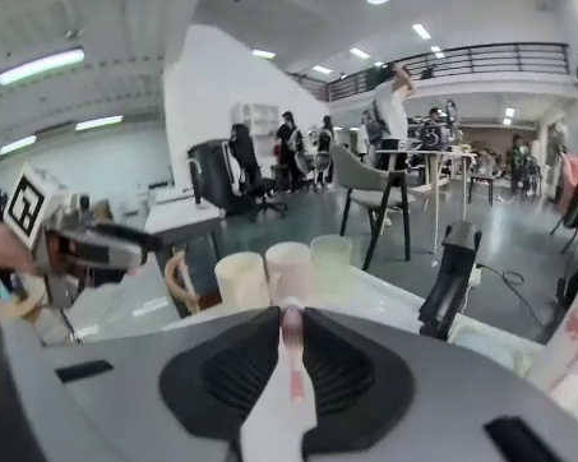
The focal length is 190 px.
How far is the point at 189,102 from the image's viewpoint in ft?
9.412

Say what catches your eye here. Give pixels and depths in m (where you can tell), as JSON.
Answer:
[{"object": "yellow cup", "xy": [240, 278], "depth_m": 0.298}, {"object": "pink toothbrush", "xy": [292, 329]}]

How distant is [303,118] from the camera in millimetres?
4544

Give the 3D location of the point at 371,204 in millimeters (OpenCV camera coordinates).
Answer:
(523, -161, 1151)

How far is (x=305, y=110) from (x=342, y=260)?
5.312 metres

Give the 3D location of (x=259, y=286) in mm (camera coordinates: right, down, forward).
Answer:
(-49, 94, 320)

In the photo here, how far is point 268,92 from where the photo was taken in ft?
12.478

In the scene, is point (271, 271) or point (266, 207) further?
point (266, 207)

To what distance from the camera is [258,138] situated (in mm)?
3898

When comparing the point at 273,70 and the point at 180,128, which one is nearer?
the point at 180,128

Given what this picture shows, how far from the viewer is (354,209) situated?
2.509 m

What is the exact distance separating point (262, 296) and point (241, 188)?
2.193 meters

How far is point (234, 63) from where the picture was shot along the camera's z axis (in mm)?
3151

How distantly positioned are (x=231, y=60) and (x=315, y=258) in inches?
185.88

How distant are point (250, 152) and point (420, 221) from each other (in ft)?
6.753

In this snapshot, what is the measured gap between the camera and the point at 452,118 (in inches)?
46.86

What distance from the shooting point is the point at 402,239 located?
1.570 meters

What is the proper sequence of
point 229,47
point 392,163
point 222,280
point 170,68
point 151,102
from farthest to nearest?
1. point 151,102
2. point 229,47
3. point 170,68
4. point 392,163
5. point 222,280
